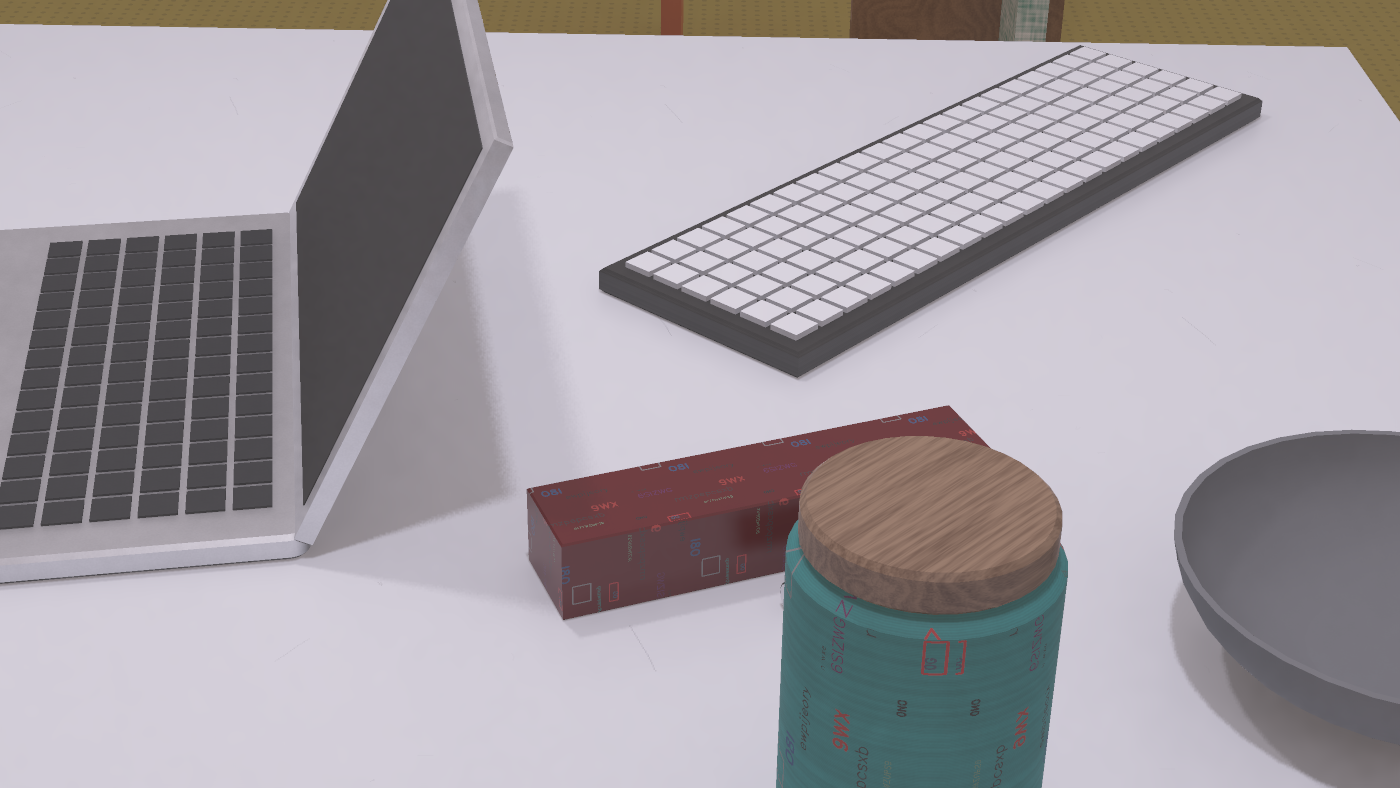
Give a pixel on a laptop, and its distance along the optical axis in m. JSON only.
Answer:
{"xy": [241, 329], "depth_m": 0.992}

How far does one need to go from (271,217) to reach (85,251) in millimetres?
96

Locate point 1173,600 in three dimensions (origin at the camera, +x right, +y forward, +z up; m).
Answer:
(0.188, 0.836, -0.082)

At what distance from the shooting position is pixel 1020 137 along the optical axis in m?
1.193

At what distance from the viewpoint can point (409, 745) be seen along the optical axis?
2.471 ft

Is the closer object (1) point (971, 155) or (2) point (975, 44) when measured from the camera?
(1) point (971, 155)

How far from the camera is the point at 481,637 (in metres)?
0.809

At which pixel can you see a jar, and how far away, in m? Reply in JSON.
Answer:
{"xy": [920, 620], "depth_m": 0.613}

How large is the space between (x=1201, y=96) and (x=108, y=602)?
0.727 meters

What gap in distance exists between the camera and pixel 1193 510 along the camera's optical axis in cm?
81.7

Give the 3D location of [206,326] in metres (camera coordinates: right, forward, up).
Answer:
(-0.233, 0.994, 0.032)

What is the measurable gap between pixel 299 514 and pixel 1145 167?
55.1 cm

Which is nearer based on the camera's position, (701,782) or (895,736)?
(895,736)

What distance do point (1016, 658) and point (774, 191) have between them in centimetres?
54.4

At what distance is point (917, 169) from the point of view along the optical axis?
3.798 ft

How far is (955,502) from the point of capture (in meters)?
0.638

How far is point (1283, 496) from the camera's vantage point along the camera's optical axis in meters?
0.852

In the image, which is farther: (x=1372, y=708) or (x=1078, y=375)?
(x=1078, y=375)

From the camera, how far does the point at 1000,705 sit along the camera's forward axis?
0.630 metres
